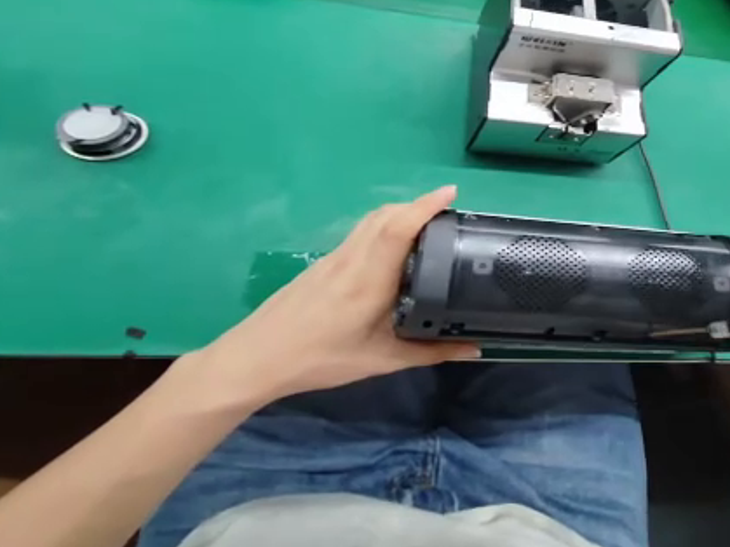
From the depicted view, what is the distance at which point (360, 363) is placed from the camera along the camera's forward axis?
362mm

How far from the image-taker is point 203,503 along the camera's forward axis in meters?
0.51

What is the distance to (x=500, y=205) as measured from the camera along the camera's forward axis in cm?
42.4

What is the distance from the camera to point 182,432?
1.152ft

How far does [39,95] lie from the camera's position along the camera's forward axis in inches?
17.72

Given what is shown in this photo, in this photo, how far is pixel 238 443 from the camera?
51.9 centimetres

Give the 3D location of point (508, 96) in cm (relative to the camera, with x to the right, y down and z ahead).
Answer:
(9.7, -16.1, 36.1)

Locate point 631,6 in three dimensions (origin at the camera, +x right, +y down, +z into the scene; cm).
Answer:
(19.9, -26.5, 34.0)

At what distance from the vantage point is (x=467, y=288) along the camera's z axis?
1.041ft

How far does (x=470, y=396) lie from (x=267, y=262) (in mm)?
278

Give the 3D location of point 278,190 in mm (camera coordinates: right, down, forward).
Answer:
(-63, -80, 428)

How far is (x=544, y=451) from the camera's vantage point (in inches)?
20.44

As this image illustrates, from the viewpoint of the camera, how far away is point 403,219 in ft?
1.07
